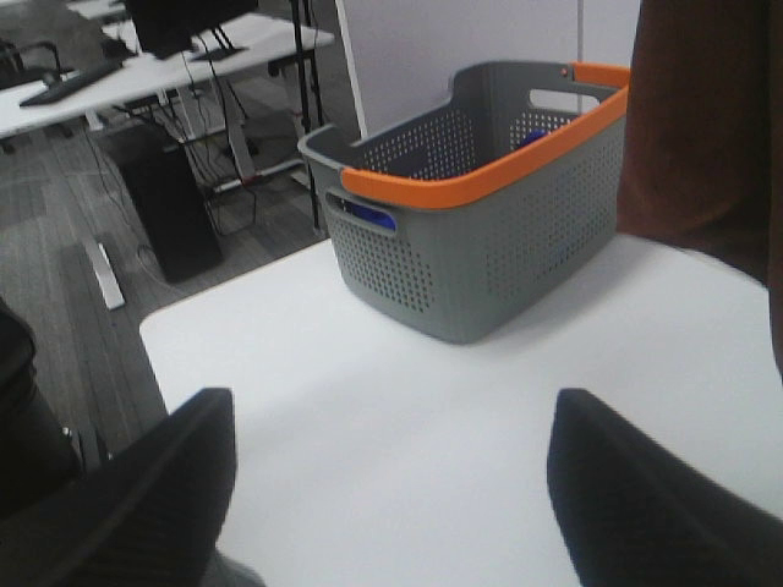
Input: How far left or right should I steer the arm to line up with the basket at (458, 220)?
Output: right: 6.8 cm
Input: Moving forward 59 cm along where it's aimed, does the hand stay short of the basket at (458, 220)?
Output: no
